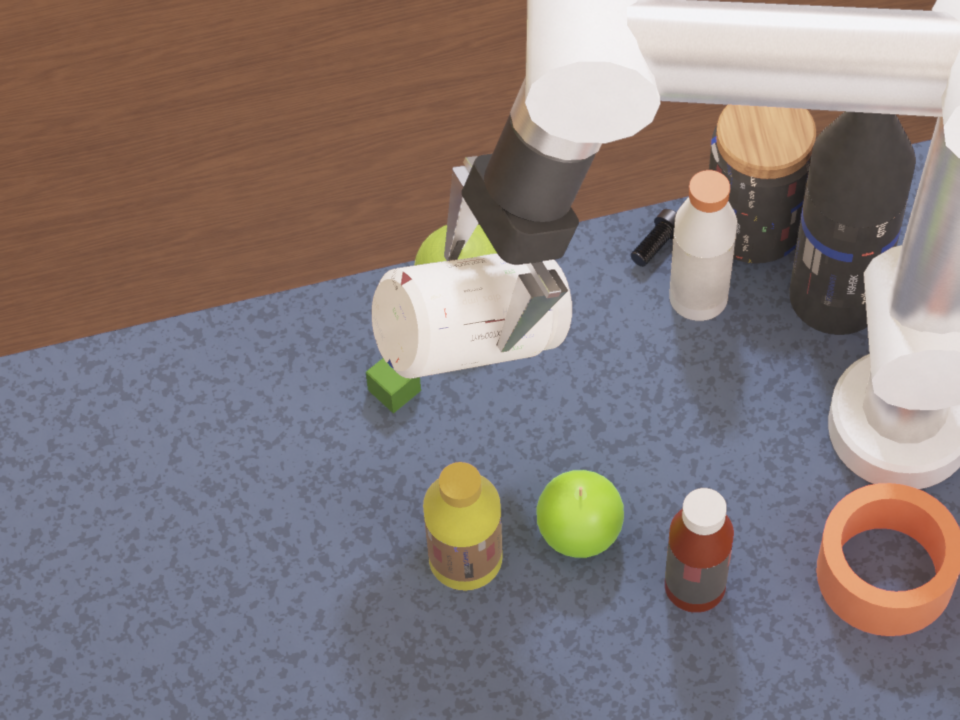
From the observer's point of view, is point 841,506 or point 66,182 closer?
point 841,506

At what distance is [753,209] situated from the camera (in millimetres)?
1758

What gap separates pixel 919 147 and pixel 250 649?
70.3cm

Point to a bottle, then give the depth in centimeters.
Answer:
(463, 528), 160.7 centimeters

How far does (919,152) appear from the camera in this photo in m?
1.882

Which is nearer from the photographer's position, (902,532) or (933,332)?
(933,332)

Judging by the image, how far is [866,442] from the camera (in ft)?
5.574

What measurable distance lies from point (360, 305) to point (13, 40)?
4.228 ft

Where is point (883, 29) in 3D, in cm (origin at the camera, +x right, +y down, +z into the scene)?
(24.4, -20.0, 135.7)

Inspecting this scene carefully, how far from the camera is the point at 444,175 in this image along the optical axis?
2806 mm

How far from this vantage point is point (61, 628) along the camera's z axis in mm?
1675

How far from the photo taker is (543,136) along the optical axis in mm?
1453

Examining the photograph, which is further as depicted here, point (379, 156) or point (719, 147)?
point (379, 156)

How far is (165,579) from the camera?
169.4 cm

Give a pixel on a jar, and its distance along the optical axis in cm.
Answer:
(764, 175), 172.4 cm

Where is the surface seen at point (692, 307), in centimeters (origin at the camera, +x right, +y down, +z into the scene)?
(16.9, -4.2, 178.6)

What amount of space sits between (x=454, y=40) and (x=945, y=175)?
5.111 ft

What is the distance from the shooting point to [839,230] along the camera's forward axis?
5.485ft

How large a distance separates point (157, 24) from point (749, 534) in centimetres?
150.8
